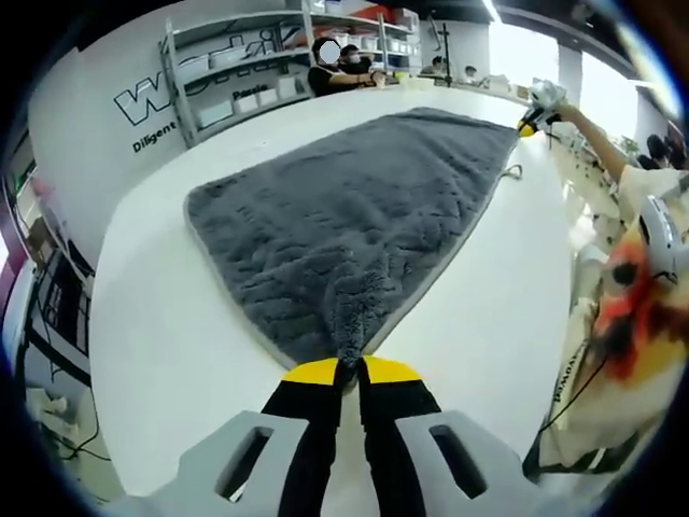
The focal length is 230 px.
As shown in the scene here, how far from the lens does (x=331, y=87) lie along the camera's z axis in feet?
4.31

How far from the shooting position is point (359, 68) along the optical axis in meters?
1.98

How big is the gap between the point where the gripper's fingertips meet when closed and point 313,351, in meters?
0.02

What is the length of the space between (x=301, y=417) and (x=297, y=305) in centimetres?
9.1

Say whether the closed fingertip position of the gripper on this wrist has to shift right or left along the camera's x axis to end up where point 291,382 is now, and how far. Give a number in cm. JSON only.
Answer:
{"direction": "left", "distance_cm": 2.1}

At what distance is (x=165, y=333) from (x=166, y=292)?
0.174 ft

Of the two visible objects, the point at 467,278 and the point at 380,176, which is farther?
the point at 380,176

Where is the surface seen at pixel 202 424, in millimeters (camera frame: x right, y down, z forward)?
(-95, 109, 96)

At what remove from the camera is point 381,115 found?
529 mm

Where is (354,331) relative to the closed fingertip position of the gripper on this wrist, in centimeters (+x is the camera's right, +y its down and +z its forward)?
(0.6, -0.7, 0.8)

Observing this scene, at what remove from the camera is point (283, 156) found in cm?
35.2

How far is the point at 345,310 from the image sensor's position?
0.14m

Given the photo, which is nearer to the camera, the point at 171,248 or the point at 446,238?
the point at 446,238

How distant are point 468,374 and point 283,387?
10.3 cm

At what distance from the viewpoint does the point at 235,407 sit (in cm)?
10.7

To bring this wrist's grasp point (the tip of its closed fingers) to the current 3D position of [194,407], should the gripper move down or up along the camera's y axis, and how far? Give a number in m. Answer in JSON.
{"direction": "down", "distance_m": 0.052}

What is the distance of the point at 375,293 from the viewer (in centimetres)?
15.0

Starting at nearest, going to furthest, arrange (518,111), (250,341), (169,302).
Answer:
(250,341) → (169,302) → (518,111)

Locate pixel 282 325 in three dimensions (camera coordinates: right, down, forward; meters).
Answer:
(-0.043, 0.044, 0.142)

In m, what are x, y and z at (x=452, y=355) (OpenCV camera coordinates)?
(0.063, 0.059, 0.119)

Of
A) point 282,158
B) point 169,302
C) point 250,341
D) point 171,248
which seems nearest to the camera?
point 250,341

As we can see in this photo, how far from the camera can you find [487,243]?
17.8cm

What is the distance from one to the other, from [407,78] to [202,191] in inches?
60.48

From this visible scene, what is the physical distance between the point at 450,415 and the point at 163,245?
0.36 m

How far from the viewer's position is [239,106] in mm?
1800

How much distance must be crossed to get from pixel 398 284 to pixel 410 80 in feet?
5.18
